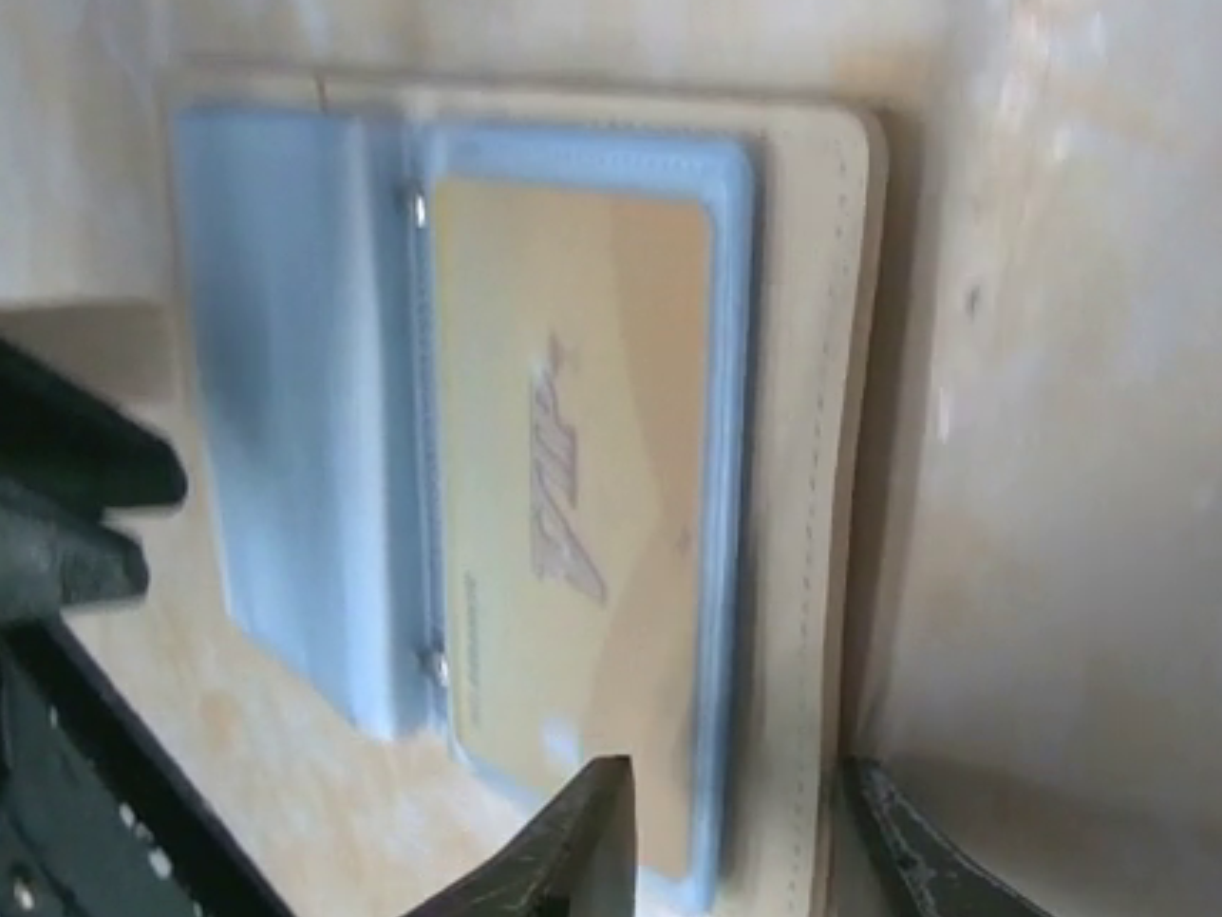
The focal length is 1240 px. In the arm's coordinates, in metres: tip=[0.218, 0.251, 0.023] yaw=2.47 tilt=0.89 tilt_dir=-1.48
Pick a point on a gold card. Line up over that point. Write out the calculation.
Gold card: pixel (568, 269)
Going straight down, the gripper lands at: (759, 770)
Gap right in the picture: about -0.027 m
Gap up in the picture: about 0.060 m
Picture right, in the arm's axes = (cos(yaw), sin(yaw)) = (cos(2.47), sin(2.47)) = (-0.783, 0.622)
Picture up, in the arm's axes = (-sin(yaw), cos(yaw)) = (-0.622, -0.783)
Move = gap right * picture right + gap up * picture up = -0.027 * (-0.783, 0.622) + 0.060 * (-0.622, -0.783) = (-0.016, -0.064) m
Goal = tip + move = (0.218, 0.251) + (-0.016, -0.064) = (0.202, 0.187) m
Distance to move = sqrt((-0.016)^2 + (-0.064)^2) = 0.066 m
Lined up before the move (within 0.02 m)? 0.066 >= 0.02, so no
